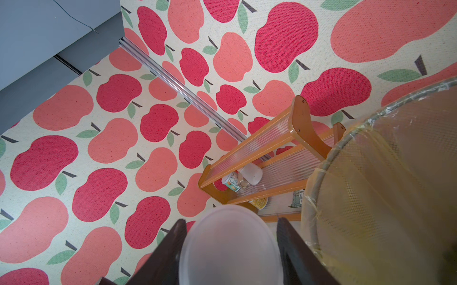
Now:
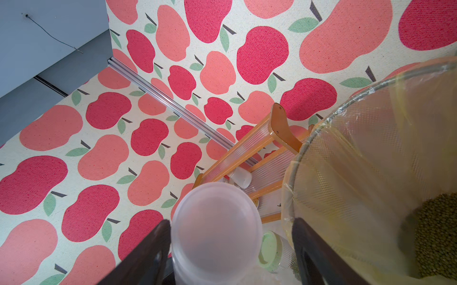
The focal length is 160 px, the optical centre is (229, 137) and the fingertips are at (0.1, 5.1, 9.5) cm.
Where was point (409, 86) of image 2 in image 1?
out of view
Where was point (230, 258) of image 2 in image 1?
out of view
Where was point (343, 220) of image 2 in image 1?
[375, 246]
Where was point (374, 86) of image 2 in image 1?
[449, 81]
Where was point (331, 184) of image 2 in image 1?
[362, 199]
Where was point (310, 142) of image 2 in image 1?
[342, 147]
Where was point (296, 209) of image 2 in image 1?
[319, 230]
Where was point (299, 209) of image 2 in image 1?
[323, 229]
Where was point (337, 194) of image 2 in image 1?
[368, 211]
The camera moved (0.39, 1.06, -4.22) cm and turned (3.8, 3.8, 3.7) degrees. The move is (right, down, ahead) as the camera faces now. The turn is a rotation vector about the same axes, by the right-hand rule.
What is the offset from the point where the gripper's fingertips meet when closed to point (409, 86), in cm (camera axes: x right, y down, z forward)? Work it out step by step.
Match in image 1: out of view, so can't triangulate
Estimated depth ≈ 19.7 cm
Right of the camera ≈ 22.3 cm
Down from the camera ≈ -5.8 cm
From the fingertips = (right, down, depth) - fingertips = (22.3, -5.8, 19.7) - (0.1, 5.1, 9.5) = (22.2, -10.9, 10.2) cm
Is that point where the fingertips would close? no
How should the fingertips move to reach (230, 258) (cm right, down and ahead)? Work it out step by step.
Match in image 1: out of view, so can't triangulate
Estimated depth ≈ 8.4 cm
Right of the camera ≈ 0.0 cm
Down from the camera ≈ 6.0 cm
From the fingertips = (right, down, depth) - fingertips = (0.0, 6.0, 8.4) - (0.1, 5.1, 9.5) = (-0.1, 0.9, -1.1) cm
Is that point where the fingertips would close? yes
